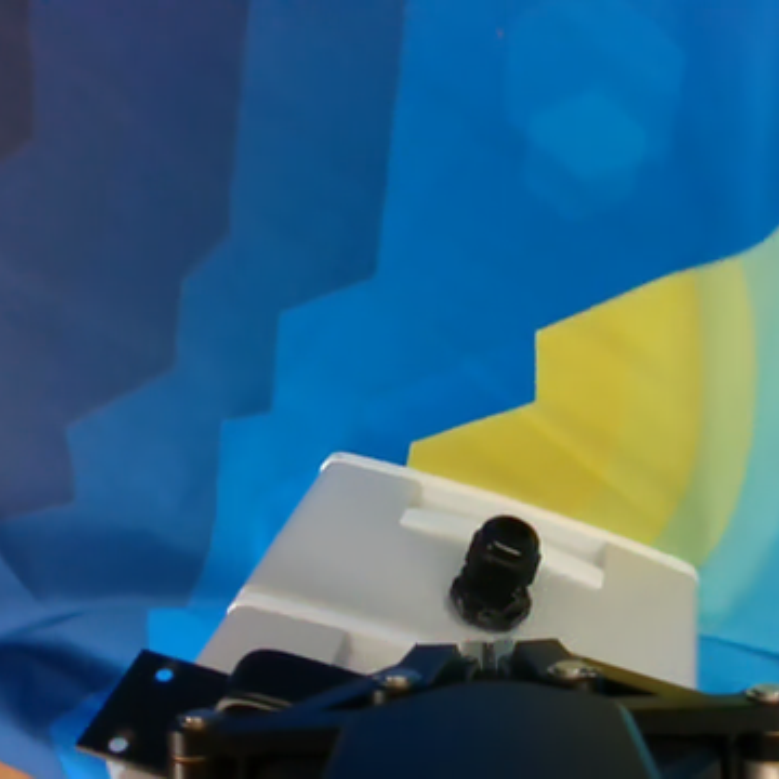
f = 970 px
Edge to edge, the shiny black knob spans 2.6 centimetres.
